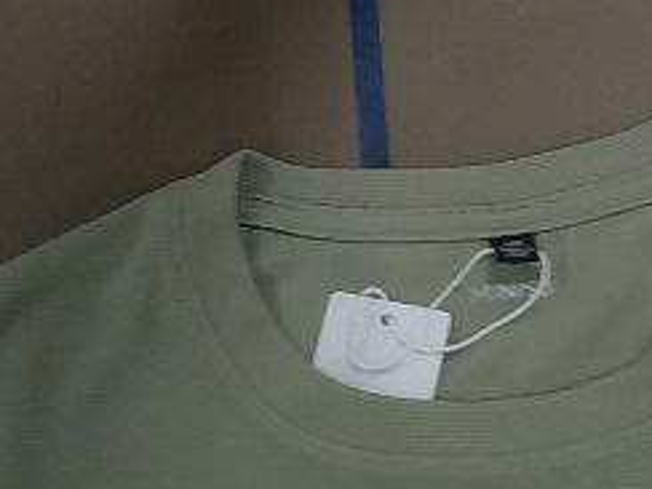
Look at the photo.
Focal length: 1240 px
Side to side, the width of the white tag at (362,354) is about 1.6 inches.
From the viewpoint of this photo, the white tag at (362,354) is 15.7 inches away.
